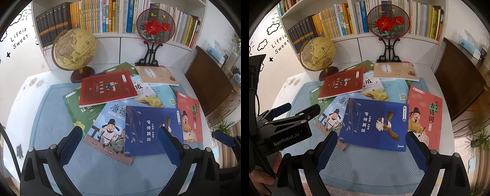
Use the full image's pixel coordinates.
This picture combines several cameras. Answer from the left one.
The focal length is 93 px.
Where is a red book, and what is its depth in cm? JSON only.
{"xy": [105, 89], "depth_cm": 37.9}
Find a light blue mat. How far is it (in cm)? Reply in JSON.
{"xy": [105, 173], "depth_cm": 21.7}
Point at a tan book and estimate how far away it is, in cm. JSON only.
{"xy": [156, 75], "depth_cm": 44.5}
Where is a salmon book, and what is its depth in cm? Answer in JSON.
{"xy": [189, 119], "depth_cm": 31.7}
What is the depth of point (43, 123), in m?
0.291
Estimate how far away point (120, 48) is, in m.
0.453
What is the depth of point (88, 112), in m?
0.330
